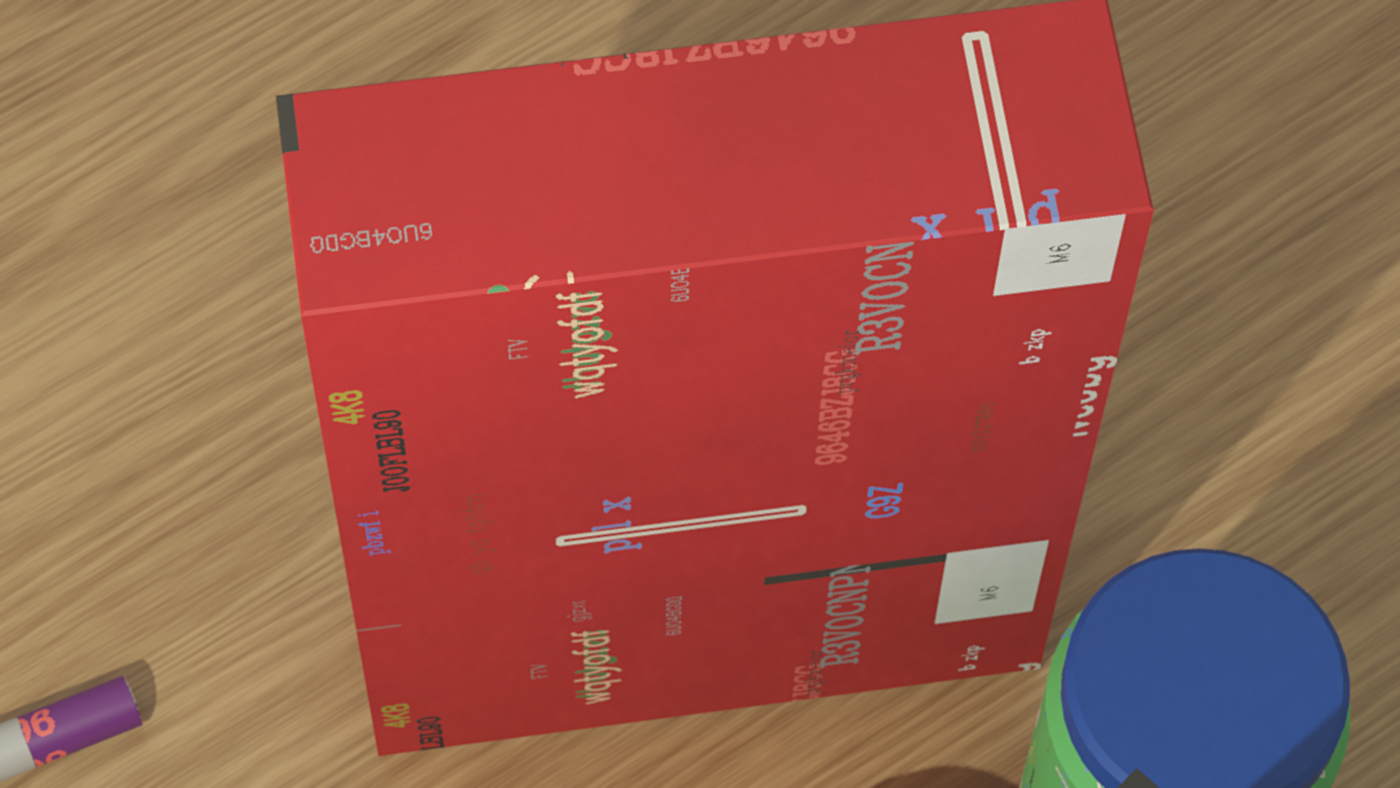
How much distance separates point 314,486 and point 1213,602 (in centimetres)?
26.2

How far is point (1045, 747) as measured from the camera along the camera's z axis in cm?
97.7

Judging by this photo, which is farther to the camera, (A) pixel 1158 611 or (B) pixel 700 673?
(B) pixel 700 673

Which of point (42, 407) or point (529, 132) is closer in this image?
point (529, 132)

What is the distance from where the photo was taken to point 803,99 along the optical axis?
0.836m

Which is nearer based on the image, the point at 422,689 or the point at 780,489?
the point at 780,489

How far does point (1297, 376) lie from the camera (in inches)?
43.42

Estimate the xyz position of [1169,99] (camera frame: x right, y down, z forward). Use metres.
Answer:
(0.135, -0.084, 1.140)

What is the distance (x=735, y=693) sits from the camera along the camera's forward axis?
1047 millimetres

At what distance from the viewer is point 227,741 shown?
3.455 feet

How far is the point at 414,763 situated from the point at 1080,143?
308 mm

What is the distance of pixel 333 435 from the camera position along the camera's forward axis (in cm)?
86.7

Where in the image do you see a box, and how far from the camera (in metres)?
[714,363], 0.862 metres

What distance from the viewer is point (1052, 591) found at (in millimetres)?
1014

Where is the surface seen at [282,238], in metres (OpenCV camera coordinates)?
(-0.117, -0.044, 1.117)

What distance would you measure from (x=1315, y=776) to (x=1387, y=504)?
0.518 ft

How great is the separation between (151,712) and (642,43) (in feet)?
0.797

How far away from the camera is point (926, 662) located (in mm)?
1047
